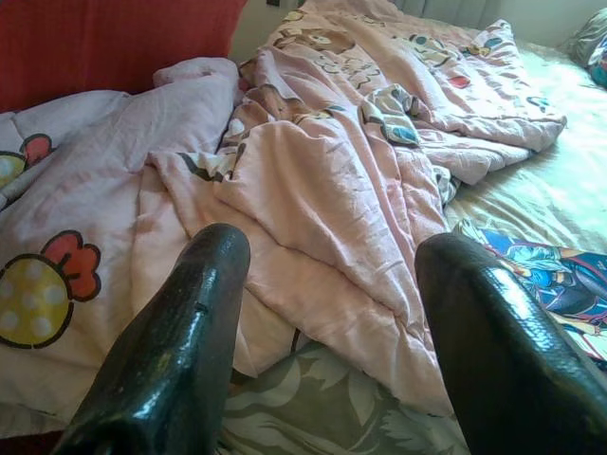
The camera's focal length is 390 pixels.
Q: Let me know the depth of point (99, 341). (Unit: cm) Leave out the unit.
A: 27.3
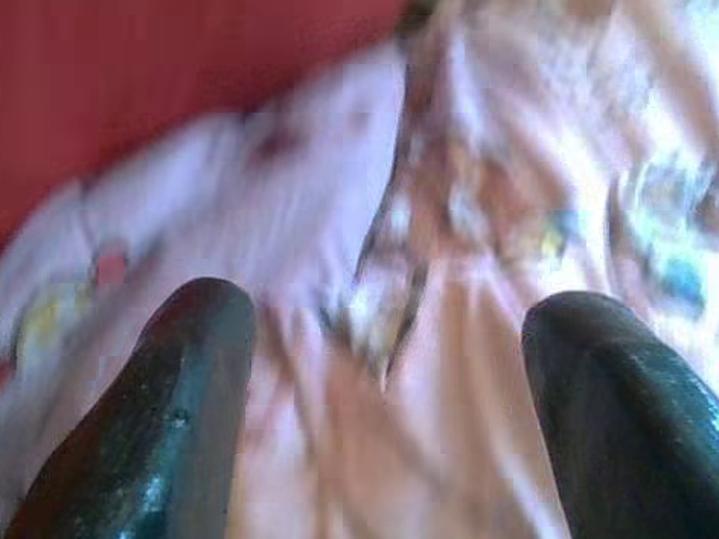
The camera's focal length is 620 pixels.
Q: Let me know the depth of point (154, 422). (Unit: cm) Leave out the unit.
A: 6.2
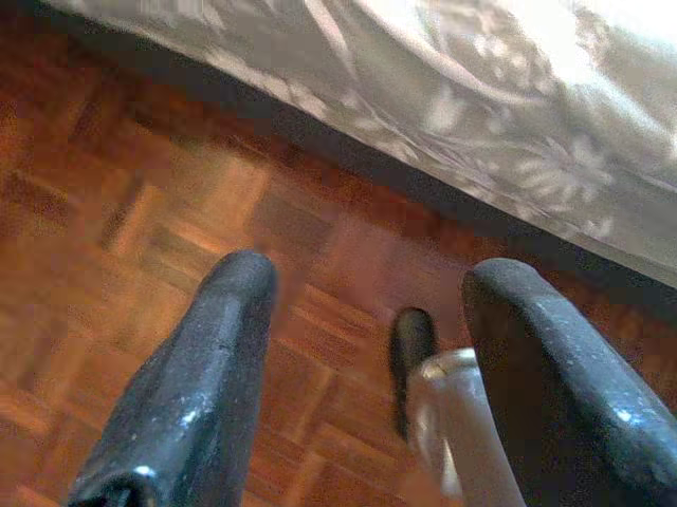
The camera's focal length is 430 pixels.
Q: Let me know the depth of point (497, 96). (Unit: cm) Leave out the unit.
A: 32.0
